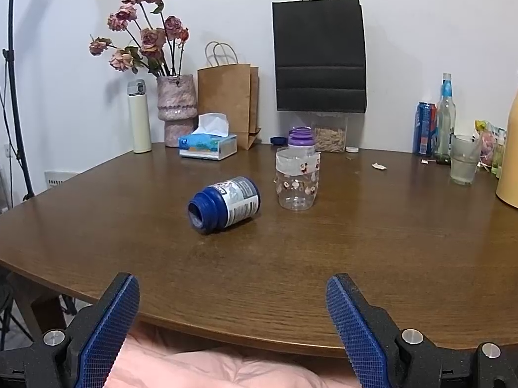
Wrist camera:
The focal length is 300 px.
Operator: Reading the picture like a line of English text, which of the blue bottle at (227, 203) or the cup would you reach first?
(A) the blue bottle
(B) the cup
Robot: (A) the blue bottle
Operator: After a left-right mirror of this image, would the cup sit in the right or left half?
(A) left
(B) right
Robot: (A) left
